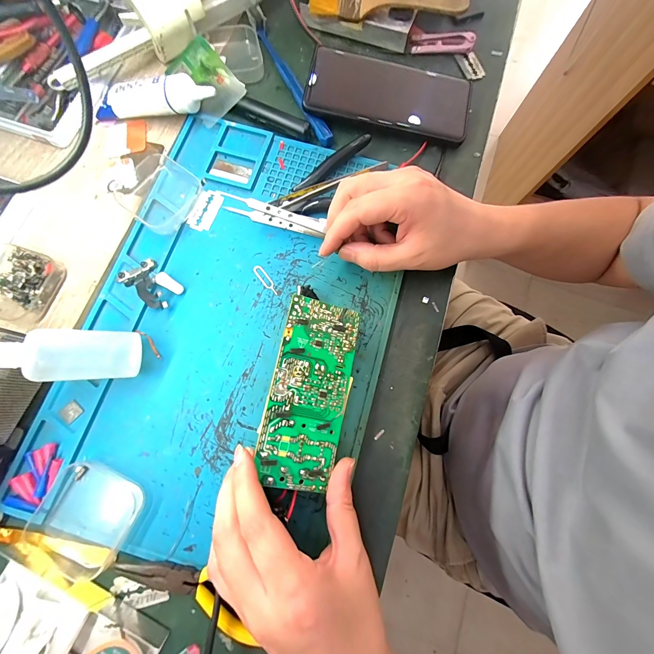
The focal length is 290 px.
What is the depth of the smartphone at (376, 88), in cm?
29.7
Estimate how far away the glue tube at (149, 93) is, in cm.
28.7
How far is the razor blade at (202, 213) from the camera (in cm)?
27.8
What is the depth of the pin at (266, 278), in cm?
26.3
